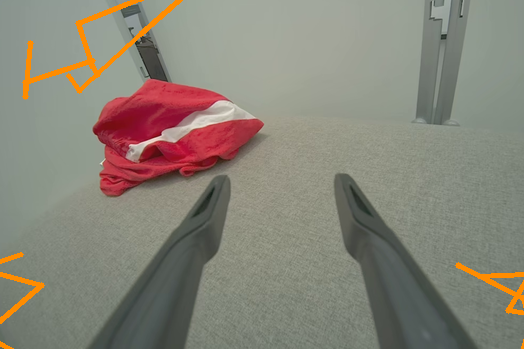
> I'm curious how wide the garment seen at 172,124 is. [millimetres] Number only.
140
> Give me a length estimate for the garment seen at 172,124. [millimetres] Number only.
214
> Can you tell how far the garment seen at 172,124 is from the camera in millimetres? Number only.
371
